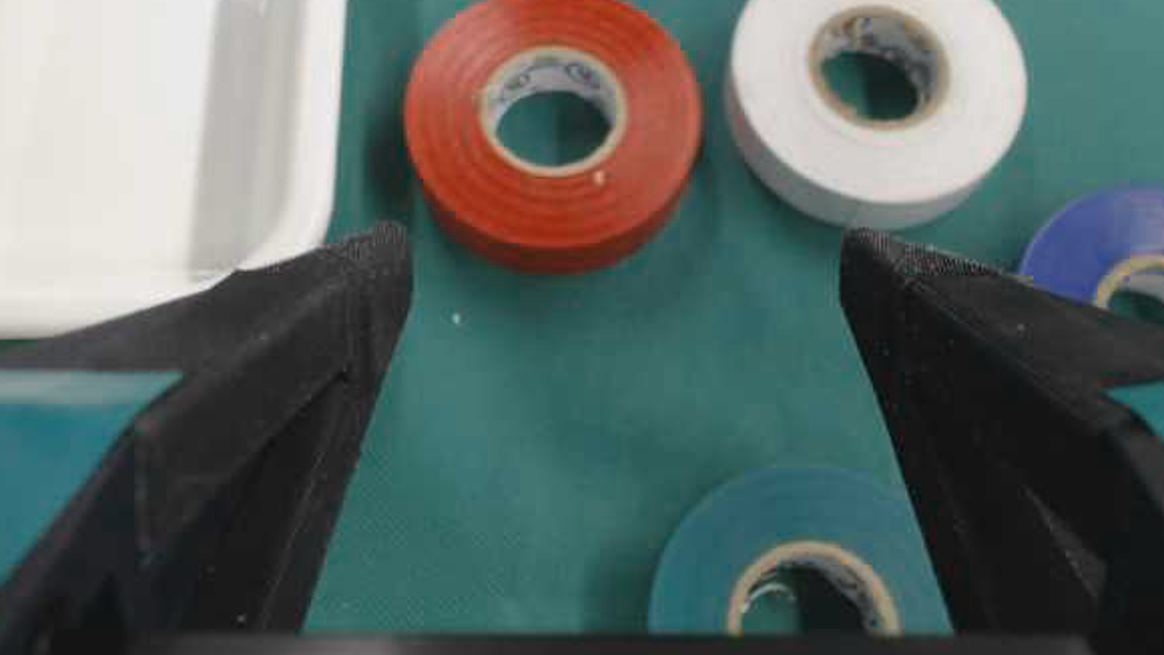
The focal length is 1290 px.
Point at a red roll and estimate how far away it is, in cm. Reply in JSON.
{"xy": [458, 159], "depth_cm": 31.8}
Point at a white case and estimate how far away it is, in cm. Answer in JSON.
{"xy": [137, 31], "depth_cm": 34.4}
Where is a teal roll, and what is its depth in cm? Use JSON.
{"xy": [707, 553], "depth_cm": 28.9}
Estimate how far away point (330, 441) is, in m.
0.140
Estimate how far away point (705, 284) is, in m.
0.330
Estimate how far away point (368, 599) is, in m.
0.292
